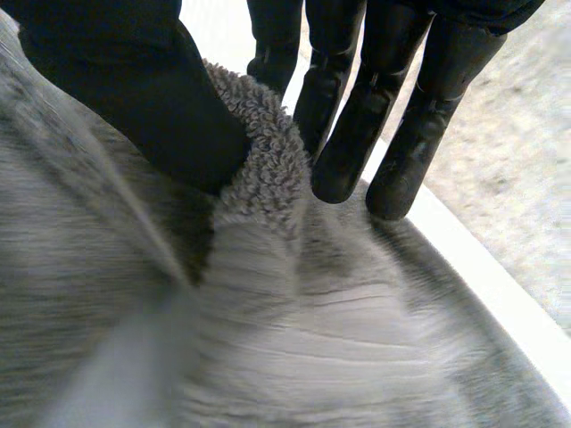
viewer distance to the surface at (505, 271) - 0.469 metres
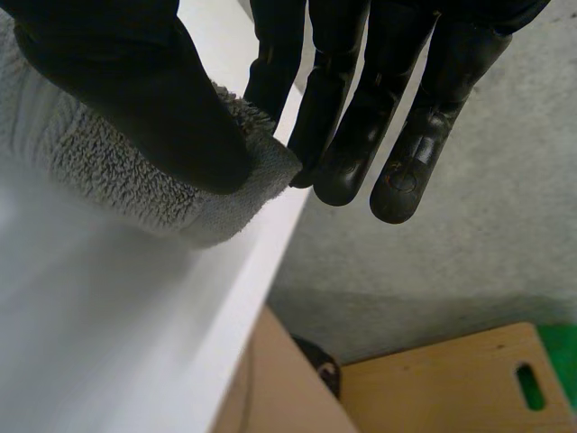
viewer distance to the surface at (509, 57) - 0.520 metres
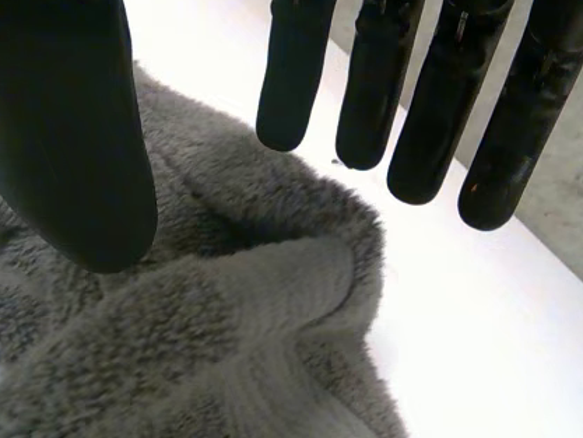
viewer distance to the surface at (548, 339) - 0.449 metres
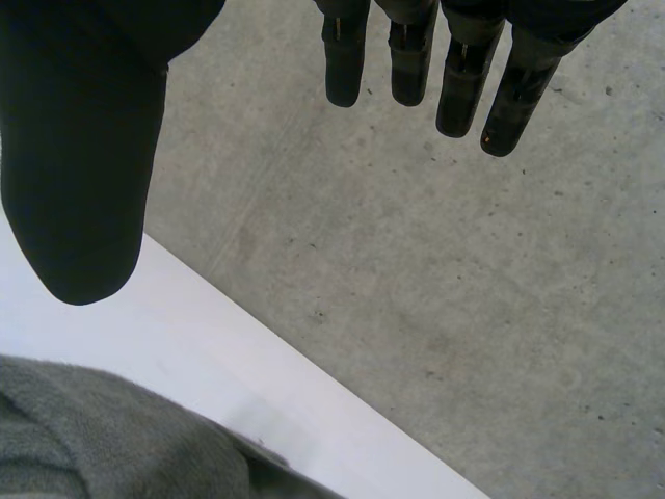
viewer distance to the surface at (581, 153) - 0.580 metres
